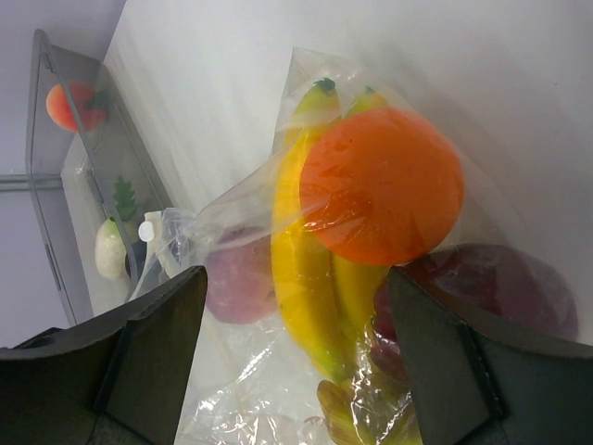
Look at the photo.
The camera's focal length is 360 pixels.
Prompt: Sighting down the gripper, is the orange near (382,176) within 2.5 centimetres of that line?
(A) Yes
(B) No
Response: B

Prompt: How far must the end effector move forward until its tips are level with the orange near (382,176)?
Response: 2.8 centimetres

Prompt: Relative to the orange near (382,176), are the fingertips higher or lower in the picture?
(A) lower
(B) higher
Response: A

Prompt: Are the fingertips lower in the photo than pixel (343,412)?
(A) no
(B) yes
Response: A

